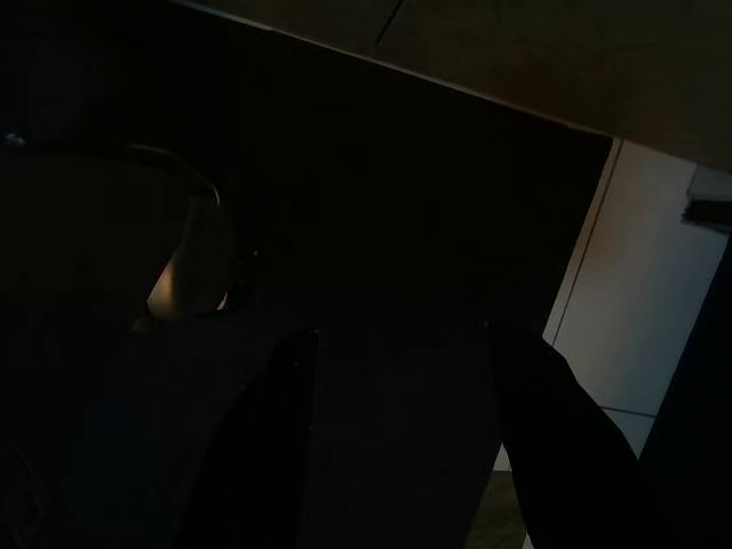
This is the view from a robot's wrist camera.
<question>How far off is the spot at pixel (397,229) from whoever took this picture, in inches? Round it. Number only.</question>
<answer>25</answer>
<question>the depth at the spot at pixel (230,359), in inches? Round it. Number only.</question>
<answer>26</answer>
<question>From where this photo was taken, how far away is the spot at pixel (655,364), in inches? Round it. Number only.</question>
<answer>30</answer>
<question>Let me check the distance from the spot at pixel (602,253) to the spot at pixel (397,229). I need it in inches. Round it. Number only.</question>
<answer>13</answer>
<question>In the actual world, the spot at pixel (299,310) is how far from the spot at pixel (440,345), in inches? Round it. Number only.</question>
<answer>9</answer>
